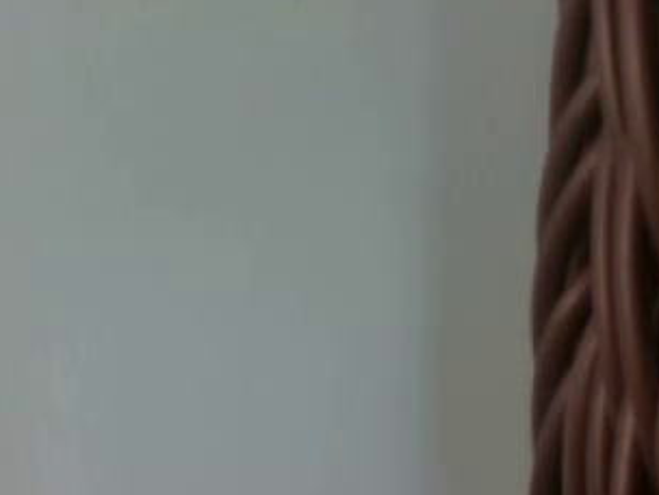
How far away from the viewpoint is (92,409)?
265 mm

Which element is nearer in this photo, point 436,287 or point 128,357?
point 128,357

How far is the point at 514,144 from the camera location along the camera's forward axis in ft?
1.00

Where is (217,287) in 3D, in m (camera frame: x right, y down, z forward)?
(-0.023, 0.008, 0.274)

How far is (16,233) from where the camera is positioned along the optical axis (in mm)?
251

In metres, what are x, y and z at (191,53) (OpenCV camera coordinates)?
(-0.027, -0.039, 0.262)

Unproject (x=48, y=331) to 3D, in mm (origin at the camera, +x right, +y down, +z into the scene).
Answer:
(-55, 16, 257)

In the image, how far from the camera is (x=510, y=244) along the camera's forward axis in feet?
1.01

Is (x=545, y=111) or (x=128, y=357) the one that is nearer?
(x=128, y=357)

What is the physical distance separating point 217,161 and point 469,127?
2.42 inches

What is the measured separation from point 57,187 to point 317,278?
2.45 inches

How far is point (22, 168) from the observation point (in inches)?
9.80

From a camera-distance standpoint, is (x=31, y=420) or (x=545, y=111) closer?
(x=31, y=420)

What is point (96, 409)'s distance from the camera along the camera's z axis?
0.27 m

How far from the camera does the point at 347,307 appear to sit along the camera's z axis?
11.44 inches

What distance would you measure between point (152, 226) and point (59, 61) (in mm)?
38

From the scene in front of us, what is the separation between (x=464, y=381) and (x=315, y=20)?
91mm

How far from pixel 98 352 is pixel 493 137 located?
4.01 inches

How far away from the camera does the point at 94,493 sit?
0.880 feet

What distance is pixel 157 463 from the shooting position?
0.899 feet

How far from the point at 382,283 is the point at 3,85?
9.6 cm
